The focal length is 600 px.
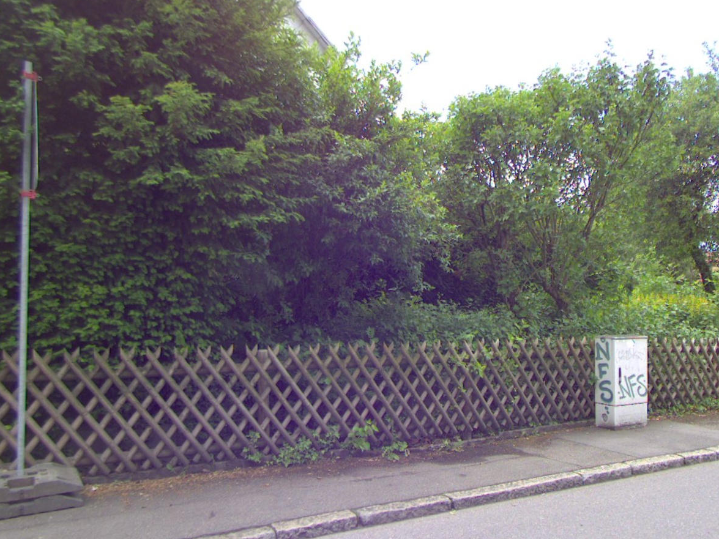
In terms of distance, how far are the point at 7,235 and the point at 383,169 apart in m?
3.24

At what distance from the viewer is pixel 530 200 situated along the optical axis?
7124 mm

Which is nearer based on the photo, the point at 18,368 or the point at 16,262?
the point at 16,262

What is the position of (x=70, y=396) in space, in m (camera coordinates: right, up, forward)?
(-2.52, -1.07, 5.26)

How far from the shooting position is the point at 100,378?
4886 mm

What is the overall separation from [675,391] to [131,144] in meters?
7.84

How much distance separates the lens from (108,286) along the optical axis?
4.97m

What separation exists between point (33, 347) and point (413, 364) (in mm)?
3705

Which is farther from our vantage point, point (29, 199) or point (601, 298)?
point (601, 298)

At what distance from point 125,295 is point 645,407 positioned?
22.5ft

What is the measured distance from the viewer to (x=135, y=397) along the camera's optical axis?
5300mm

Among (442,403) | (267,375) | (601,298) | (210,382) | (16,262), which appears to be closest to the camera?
(16,262)

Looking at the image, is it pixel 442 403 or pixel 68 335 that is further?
pixel 442 403

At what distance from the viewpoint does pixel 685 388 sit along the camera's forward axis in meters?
8.62

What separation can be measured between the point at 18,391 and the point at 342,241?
3.10 meters

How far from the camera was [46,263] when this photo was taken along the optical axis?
4.82 m

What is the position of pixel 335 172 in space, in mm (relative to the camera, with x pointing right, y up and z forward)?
(-232, 897, 5908)

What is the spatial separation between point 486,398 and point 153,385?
3.88m

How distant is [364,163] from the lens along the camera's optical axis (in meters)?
6.18

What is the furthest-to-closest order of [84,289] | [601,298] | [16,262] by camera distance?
[601,298] → [84,289] → [16,262]

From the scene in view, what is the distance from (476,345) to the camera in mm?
6731

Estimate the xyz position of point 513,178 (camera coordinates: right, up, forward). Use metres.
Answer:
(2.13, 1.21, 8.35)

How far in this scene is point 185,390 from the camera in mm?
5713
